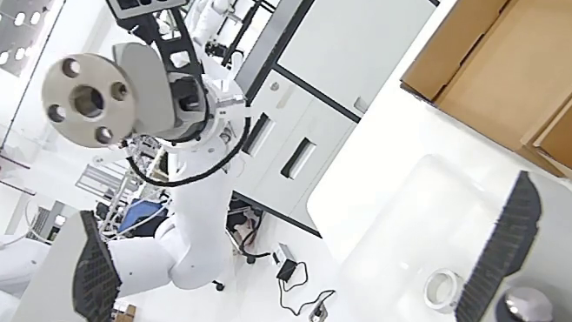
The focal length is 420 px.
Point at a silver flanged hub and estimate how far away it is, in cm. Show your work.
Position in the image: (88, 95)
Endpoints: (89, 54), (89, 146)
Span in pixels = 146 - 54 = 92 px
Real span ~ 5.3 cm
Distance = focal length * real span / span in pixels = 420 * 5.3 / 92 = 24.2 cm
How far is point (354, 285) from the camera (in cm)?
64.7
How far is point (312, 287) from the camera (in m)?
2.20
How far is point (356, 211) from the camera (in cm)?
72.1
